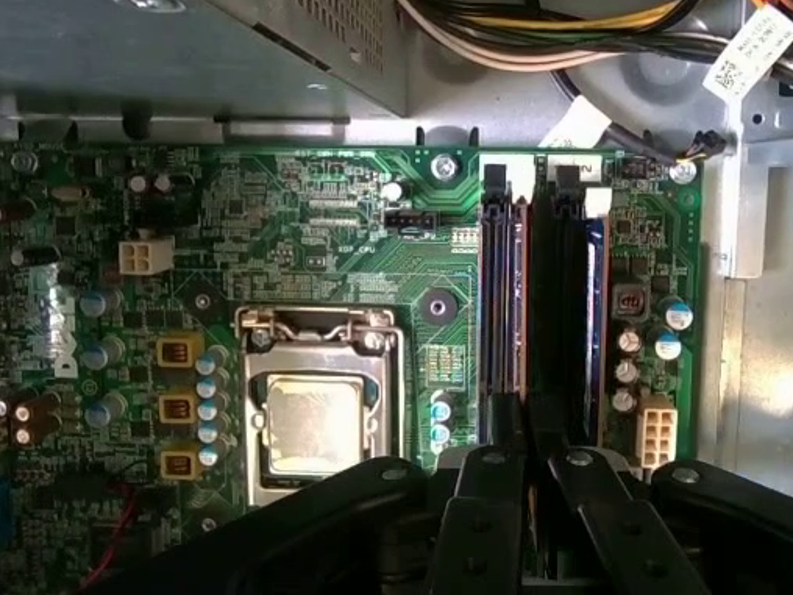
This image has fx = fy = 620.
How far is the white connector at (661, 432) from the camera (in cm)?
18.6
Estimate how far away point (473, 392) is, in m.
0.194
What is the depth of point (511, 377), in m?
0.172
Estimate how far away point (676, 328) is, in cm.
18.3
